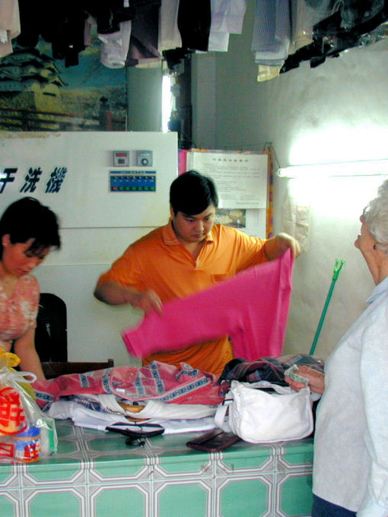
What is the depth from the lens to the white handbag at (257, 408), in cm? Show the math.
Edges: (214, 416), (313, 418)
Actual size across the view ≈ 29.7 cm
Apparent size = √((313 − 214)² + (418 − 416)²) = 99 px
Focal length ≈ 610 px
Depth = focal length × actual size ÷ apparent size = 610 × 29.7 ÷ 99 = 183.0 cm
